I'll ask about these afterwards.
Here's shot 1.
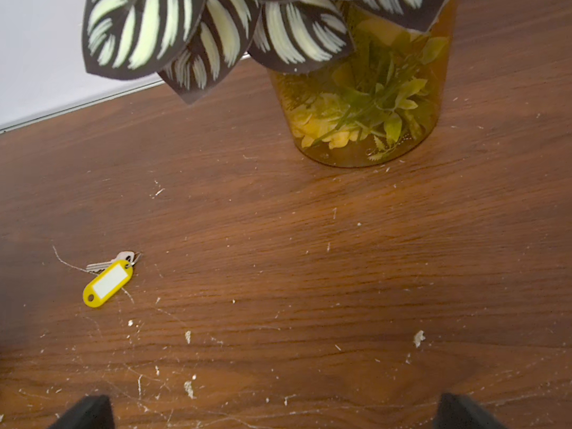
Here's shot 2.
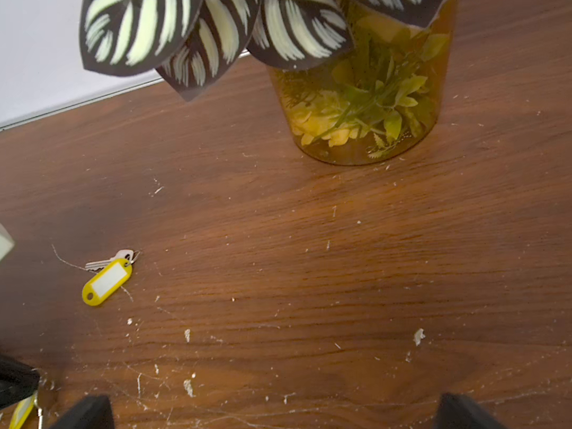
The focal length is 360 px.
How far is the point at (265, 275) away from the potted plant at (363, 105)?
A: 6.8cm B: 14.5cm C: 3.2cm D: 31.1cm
B

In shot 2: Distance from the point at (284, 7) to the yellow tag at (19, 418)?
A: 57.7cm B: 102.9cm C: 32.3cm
C

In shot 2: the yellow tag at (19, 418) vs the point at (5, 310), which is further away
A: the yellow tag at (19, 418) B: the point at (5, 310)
B

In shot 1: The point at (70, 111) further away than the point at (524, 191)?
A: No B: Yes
B

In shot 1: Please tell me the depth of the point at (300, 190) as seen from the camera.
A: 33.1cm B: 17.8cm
A

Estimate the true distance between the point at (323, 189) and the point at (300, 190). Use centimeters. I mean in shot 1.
2.1cm

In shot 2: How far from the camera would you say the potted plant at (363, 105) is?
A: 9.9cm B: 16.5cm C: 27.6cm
C

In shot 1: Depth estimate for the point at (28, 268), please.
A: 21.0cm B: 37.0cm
B

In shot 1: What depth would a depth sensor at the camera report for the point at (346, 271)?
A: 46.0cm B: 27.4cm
B

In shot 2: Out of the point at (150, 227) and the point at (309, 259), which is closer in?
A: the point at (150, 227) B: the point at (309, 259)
B

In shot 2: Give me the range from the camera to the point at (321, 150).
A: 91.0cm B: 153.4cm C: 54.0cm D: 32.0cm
D

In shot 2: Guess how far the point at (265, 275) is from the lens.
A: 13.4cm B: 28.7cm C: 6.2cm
B

